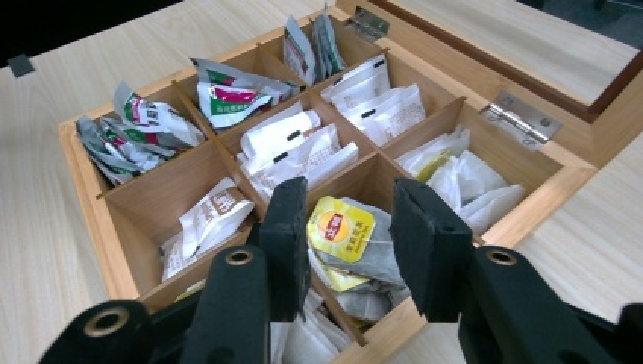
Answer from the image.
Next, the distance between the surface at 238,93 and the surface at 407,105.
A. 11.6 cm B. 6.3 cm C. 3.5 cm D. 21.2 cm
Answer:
A
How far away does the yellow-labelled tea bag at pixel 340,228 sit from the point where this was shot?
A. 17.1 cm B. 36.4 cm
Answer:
A
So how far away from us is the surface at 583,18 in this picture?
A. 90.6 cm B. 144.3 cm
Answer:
B
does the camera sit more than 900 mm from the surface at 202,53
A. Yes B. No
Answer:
B
